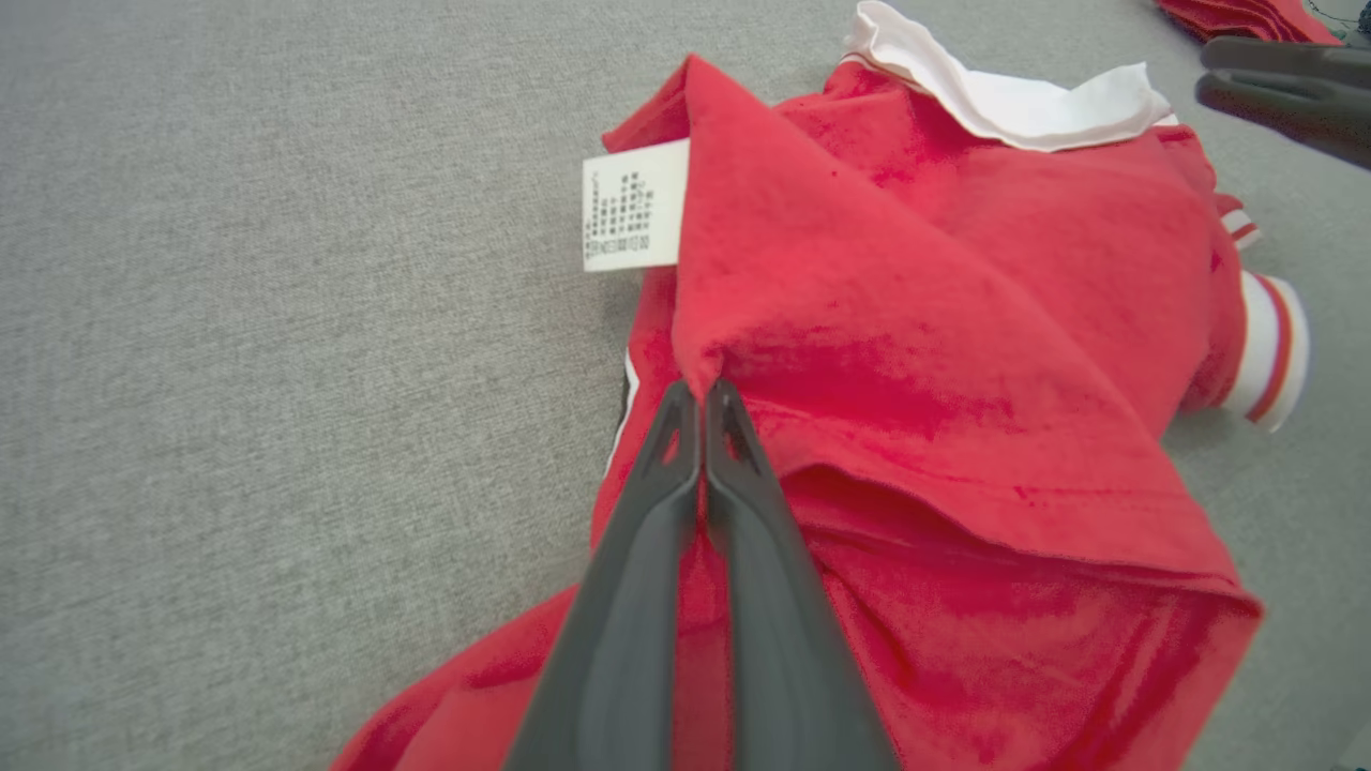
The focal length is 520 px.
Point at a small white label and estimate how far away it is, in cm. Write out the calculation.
Pixel: (635, 178)
Edges: (636, 149), (636, 267)
Apparent size = 267 - 149 = 118 px
Physical size: about 2.7 cm
Distance from the camera = focal length * physical size / apparent size = 520 * 2.7 / 118 = 11.9 cm
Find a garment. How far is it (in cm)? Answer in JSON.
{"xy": [954, 296], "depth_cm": 10.3}
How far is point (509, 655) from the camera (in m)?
0.100
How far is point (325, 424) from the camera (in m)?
0.125
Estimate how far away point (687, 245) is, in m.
0.108
